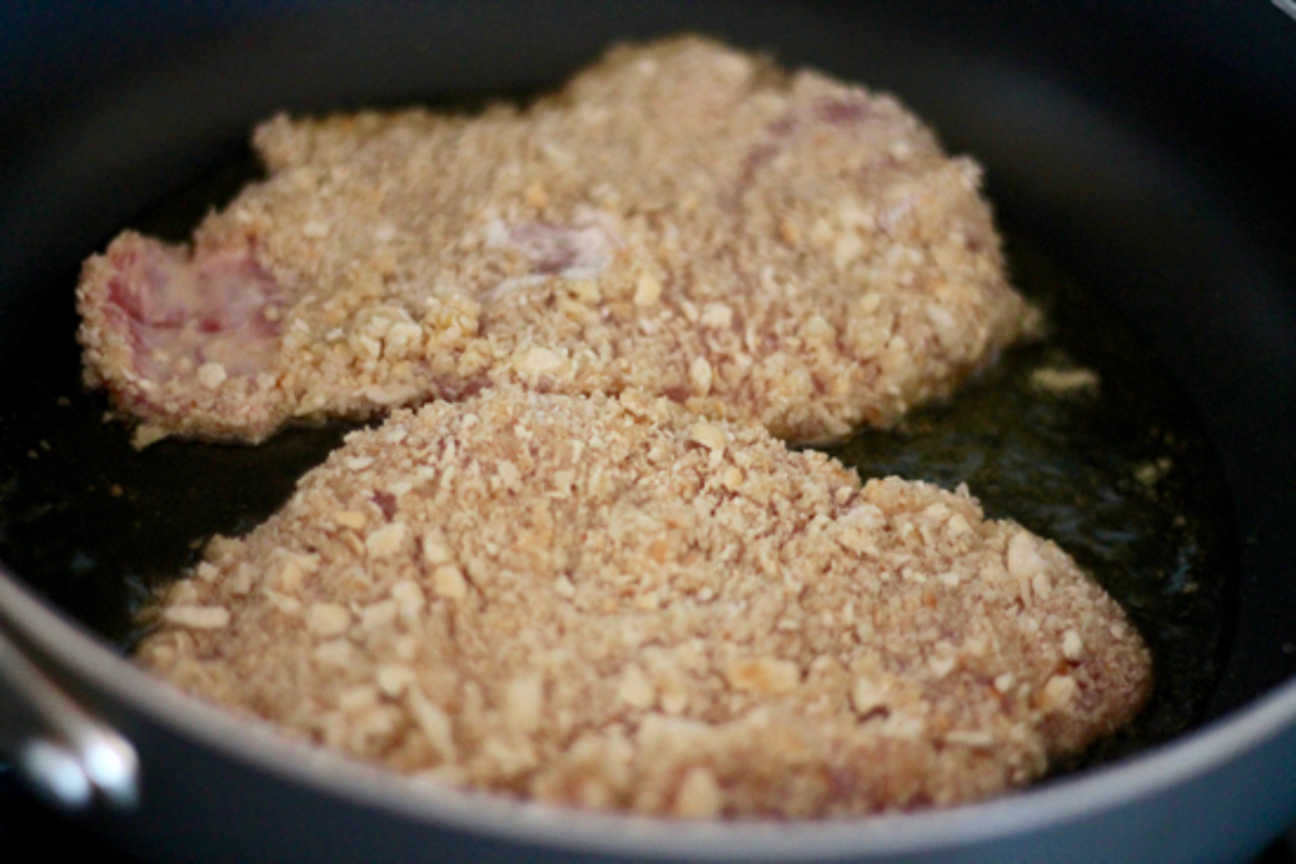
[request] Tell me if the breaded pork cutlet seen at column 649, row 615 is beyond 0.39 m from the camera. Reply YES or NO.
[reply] NO
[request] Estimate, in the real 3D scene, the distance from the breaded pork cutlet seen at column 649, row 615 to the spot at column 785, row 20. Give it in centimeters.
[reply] 15.9 cm
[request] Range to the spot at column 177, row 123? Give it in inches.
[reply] 14.3 in
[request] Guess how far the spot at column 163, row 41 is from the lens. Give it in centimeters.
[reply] 36.4 cm
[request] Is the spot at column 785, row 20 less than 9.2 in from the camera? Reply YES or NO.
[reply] NO
